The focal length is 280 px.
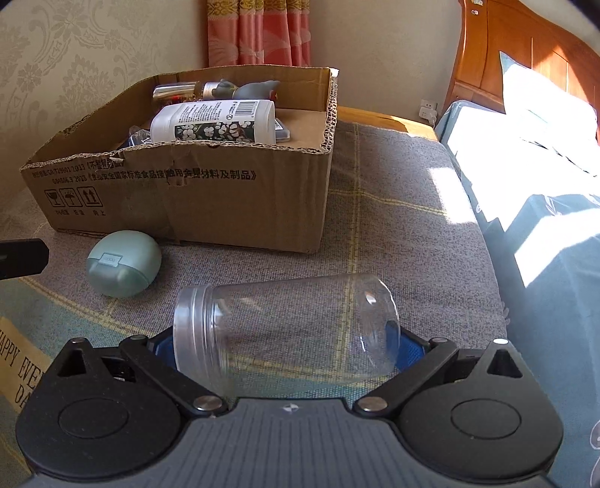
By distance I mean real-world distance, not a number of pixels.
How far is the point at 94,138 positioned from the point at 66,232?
0.11 m

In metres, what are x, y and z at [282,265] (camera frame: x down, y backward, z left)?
(0.005, -0.180, 0.005)

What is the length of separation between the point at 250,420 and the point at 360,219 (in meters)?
0.18

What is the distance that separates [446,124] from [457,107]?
0.12 metres

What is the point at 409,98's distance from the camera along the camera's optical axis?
44.16 inches

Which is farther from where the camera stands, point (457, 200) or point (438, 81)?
point (438, 81)

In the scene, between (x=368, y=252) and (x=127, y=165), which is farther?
(x=368, y=252)

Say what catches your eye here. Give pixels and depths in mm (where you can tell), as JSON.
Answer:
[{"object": "bed", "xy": [544, 169]}, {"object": "cardboard box", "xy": [188, 188], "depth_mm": 146}, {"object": "teal oval case", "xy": [124, 263], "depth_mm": 152}, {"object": "clear plastic jar", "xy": [285, 327]}]

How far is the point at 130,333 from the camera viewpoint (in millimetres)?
146

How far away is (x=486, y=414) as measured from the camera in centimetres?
4.3

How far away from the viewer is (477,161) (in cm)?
72.1

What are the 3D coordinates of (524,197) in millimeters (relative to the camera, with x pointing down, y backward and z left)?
(-144, -480, -558)

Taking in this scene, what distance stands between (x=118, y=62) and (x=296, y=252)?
54.1 cm

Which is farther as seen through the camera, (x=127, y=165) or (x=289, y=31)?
(x=289, y=31)

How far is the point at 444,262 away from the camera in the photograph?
0.607 ft

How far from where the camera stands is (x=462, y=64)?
0.78m

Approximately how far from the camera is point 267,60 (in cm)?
78.6

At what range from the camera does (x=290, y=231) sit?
0.538 ft
